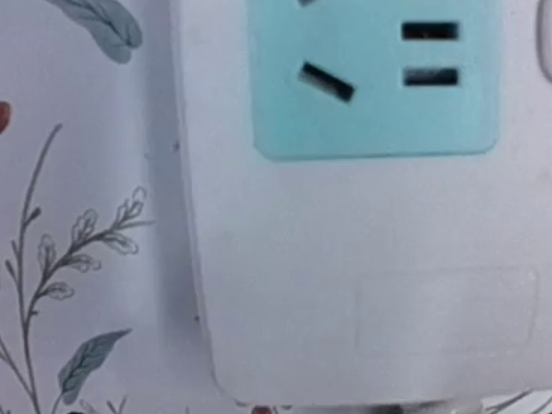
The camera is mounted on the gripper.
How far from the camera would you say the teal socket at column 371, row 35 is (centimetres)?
roughly 6.4 centimetres
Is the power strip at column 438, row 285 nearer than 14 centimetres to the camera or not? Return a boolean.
true
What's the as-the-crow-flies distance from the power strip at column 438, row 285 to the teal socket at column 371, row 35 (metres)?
roughly 0.037 metres
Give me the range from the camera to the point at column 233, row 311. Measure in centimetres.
roughly 7.7 centimetres
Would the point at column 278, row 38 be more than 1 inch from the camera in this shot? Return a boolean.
true
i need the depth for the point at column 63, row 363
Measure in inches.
roughly 4.9 inches
